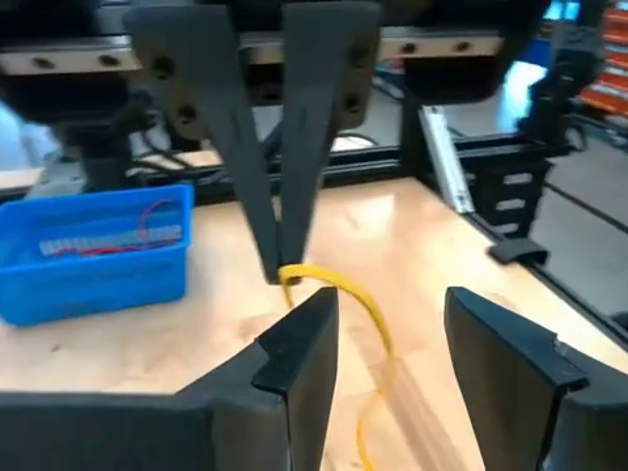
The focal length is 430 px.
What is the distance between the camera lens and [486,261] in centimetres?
39.0

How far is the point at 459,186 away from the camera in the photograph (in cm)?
48.2

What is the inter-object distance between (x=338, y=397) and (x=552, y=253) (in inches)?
72.41

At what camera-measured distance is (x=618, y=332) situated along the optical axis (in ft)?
0.992

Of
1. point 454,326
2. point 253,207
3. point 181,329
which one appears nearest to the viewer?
point 454,326

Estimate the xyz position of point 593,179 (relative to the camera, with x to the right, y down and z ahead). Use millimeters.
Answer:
(1717, -344, 2439)

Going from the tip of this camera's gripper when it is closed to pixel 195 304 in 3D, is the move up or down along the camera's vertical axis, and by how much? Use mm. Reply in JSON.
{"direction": "down", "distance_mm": 35}

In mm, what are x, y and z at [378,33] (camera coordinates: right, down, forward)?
(19, -60, 124)

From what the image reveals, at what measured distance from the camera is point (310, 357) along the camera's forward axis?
7.1 cm

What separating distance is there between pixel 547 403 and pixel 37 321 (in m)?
0.367

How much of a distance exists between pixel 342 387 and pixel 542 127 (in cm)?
52.2

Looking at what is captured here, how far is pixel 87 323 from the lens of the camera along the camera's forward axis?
33.6 cm

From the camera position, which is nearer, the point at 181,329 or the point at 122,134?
the point at 181,329

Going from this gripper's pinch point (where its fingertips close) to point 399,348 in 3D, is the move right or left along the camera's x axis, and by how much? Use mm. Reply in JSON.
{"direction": "right", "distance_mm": 41}

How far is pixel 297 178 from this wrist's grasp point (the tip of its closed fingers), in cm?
4.7

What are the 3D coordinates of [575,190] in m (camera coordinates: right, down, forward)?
(1.517, -0.264, 2.318)

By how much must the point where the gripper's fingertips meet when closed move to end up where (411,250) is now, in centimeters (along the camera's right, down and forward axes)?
(7.5, -0.5, 30.1)

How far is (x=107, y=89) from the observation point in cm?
16.7

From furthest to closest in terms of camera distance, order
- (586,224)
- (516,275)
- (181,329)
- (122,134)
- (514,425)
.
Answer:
(586,224), (122,134), (516,275), (181,329), (514,425)

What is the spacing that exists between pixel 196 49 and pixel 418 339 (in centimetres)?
25.0

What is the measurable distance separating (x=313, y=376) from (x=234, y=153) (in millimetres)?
74

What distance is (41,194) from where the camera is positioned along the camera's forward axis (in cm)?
47.5

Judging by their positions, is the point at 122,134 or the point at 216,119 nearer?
the point at 216,119

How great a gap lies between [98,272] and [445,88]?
0.881ft

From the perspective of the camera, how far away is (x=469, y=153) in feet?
1.877

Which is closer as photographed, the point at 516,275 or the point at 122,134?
the point at 516,275

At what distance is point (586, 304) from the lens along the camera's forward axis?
0.332 meters
